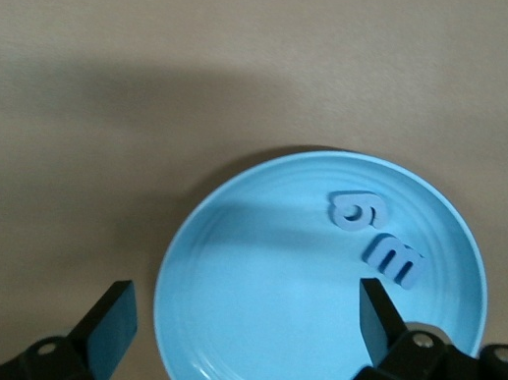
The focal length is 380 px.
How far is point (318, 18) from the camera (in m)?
0.224
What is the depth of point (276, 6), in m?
0.221
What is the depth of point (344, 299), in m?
0.245
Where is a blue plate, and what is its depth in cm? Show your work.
Pixel: (256, 291)
Edges: (161, 265), (481, 265)
Apparent size = 481 - 161 = 320 px
Actual size ≈ 18.6 cm
Depth = focal length · actual size / apparent size = 380 · 18.6 / 320 = 22.1 cm
